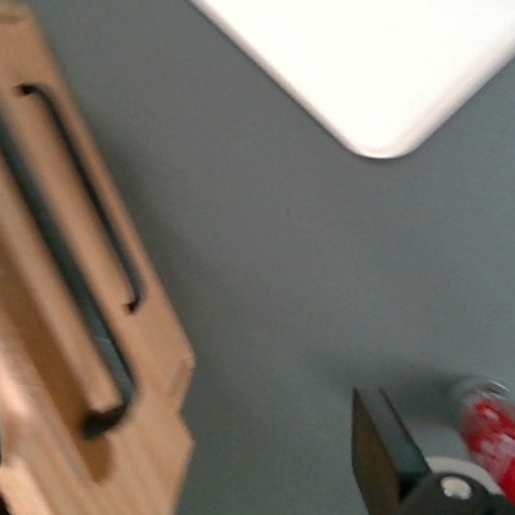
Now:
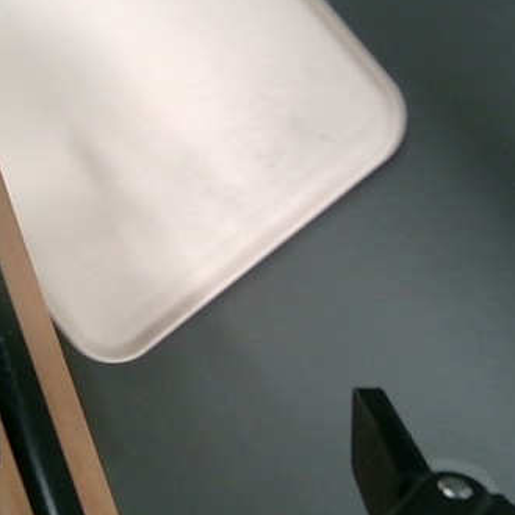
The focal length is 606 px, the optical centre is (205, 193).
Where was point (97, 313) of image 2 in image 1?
[362, 119]
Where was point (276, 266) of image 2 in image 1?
out of view
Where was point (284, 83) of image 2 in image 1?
out of view
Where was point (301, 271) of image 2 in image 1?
out of view
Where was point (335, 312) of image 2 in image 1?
out of view
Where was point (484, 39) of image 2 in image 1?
out of view
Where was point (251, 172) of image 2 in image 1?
out of view
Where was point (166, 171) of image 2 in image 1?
out of view
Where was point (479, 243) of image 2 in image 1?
out of view
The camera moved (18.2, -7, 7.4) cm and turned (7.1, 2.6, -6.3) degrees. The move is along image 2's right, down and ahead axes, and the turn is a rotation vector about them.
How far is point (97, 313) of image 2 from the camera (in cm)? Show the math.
Same point in image 1: (362, 119)
Lens distortion: small
With the camera's turn undone = (362, 119) rotated by (-7.1, -2.6, 6.3) degrees = (335, 211)
Parallax in x = 335 - 97 = 238 px
Pixels from centre = 335 - 205 = 130 px
Depth = (focal length * move right - pixels from centre * move ahead) / parallax = (606 * 18.2 - 130 * 7.4) / 238 = (11029.2 - 962) / 238 = 10067.2 / 238 = 42.3 cm
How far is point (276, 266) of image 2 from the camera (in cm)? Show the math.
Same point in image 1: out of view, so can't triangulate
Depth ~ 40.4 cm
